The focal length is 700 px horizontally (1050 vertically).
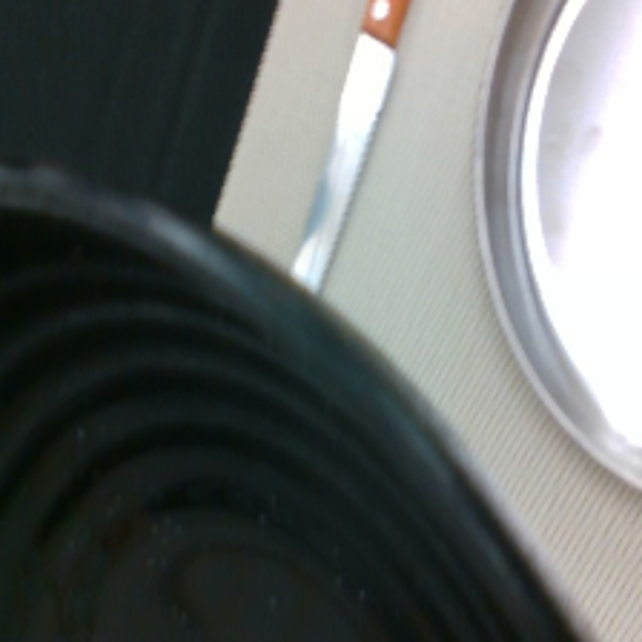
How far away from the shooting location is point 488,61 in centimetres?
27.5

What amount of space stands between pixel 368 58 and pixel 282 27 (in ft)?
0.149

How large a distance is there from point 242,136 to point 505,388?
5.59 inches

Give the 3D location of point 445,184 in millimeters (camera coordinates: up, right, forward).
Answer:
(38, 47, 291)

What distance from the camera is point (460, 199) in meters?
0.289

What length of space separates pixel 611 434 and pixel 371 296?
0.329 ft

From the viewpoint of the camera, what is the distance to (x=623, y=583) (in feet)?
0.852

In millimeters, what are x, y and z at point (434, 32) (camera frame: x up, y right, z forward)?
(81, 43, 298)

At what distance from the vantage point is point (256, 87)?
1.068 feet

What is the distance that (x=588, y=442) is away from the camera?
0.832ft

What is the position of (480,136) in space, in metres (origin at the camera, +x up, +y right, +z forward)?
(0.048, 0.058, 0.274)

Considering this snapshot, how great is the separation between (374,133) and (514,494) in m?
0.116

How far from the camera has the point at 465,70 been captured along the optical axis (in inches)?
11.48

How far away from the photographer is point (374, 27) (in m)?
0.304

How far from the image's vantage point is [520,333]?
26.5 cm

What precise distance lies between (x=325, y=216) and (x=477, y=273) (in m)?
0.068

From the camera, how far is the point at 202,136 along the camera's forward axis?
333 mm

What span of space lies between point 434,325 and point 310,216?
64mm
